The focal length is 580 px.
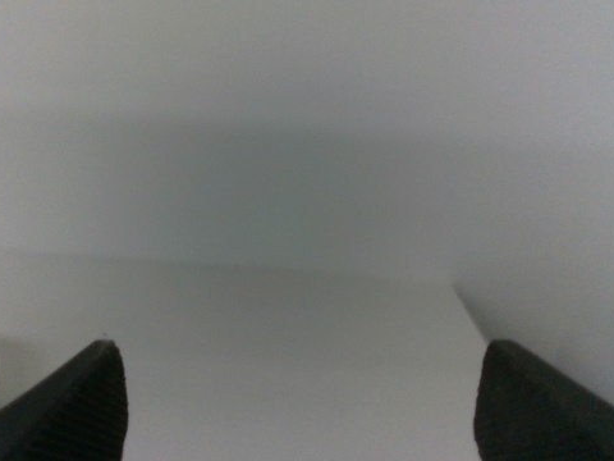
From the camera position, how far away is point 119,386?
4.39 inches

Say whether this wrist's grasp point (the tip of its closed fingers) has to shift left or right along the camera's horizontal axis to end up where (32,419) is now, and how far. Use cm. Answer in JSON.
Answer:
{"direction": "left", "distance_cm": 3.9}

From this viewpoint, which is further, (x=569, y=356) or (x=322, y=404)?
(x=569, y=356)

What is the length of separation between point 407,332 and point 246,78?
30.6 centimetres

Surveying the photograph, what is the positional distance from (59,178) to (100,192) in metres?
0.046

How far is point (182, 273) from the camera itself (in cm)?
65.7

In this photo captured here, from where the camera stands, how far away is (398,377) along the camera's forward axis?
0.515 m

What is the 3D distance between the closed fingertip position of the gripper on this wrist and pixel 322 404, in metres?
0.362

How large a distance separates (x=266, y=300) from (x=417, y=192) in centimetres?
20.4

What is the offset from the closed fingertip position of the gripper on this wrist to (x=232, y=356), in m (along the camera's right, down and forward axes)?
(-0.065, 0.080, 0.394)

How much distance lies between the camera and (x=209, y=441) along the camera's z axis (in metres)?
0.406

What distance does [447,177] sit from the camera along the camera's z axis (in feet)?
2.117

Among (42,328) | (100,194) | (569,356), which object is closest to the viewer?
(42,328)

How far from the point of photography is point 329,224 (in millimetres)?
657

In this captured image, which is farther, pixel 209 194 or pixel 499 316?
pixel 499 316

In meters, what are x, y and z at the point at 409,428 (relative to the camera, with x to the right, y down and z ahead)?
(0.078, 0.151, 0.450)

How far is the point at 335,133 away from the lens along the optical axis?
0.620 meters

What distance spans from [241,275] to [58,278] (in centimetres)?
20.1

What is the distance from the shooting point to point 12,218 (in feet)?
2.072

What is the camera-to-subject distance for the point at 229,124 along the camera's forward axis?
61.0cm

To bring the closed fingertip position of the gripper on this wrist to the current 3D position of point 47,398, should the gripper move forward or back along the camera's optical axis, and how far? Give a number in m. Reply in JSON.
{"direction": "back", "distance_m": 0.030}

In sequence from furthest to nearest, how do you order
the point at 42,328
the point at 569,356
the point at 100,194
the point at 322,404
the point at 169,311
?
the point at 569,356 > the point at 100,194 > the point at 169,311 > the point at 42,328 > the point at 322,404

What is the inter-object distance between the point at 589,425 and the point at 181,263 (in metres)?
0.605

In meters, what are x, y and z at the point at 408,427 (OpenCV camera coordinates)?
(0.078, 0.151, 0.452)

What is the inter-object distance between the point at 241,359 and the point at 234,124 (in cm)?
24.8

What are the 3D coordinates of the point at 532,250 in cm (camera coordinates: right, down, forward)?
(25.6, 2.3, 68.2)

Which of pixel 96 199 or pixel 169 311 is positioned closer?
pixel 169 311
